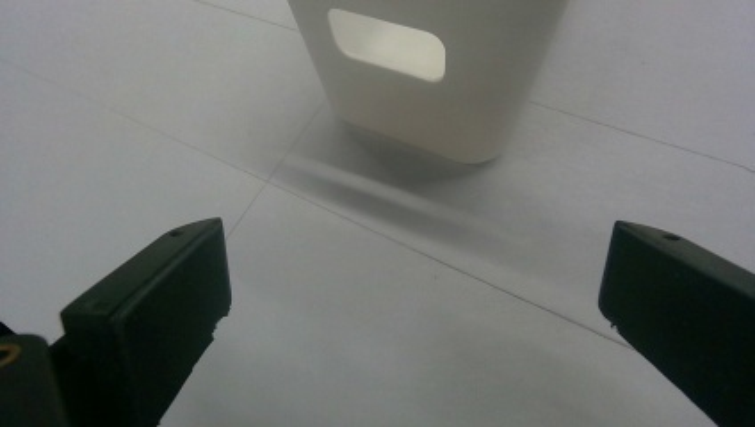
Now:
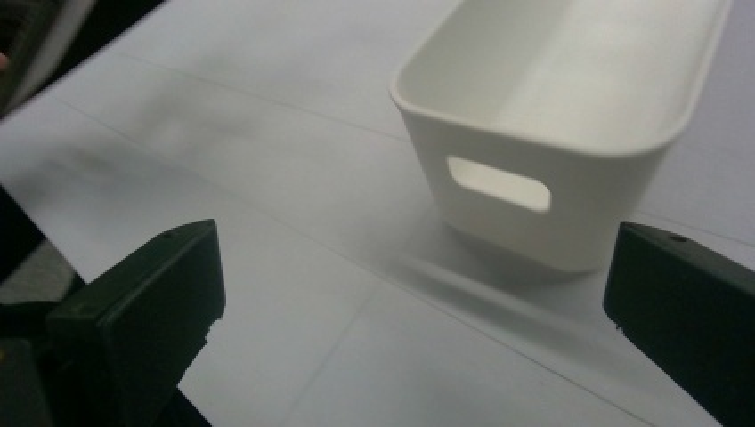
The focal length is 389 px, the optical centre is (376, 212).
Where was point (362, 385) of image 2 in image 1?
[242, 299]
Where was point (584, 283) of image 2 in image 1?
[484, 175]
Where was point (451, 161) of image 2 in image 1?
[333, 20]
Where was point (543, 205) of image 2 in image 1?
[439, 72]
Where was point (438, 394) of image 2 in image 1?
[329, 300]
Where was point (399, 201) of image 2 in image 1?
[286, 97]
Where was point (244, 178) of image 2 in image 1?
[89, 73]
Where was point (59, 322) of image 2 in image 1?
on the gripper
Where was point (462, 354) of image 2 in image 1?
[354, 257]
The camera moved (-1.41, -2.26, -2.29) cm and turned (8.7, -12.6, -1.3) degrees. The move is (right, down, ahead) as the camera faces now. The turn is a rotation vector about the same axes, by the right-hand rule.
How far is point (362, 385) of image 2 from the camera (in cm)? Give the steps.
Same point in image 1: (242, 299)
Lens distortion: small
Without the rotation = (242, 299) rotated by (-8.7, 12.6, 1.3) degrees = (326, 356)
Disparity in x = 326 − 362 = -36 px
Pixels from centre = 326 − 376 = -50 px
Depth = (focal length × move right − pixels from centre × move ahead) ÷ disparity = (389 × (-1.41) − (-50) × (-2.29)) ÷ (-36) = (-548.49 − 114.5) ÷ (-36) = -662.99 ÷ (-36) = 18.4 cm
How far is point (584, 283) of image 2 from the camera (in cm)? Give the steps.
Same point in image 1: (484, 175)
Lens distortion: small
Without the rotation = (484, 175) rotated by (-8.7, 12.6, 1.3) degrees = (584, 237)
Disparity in y = 237 − 283 = -46 px
Pixels from centre = 237 − 212 = 25 px
Depth = (focal length × move down − pixels from centre × move ahead) ÷ disparity = (389 × (-2.26) − 25 × (-2.29)) ÷ (-46) = (-879.14 − (-57.25)) ÷ (-46) = -821.89 ÷ (-46) = 17.9 cm
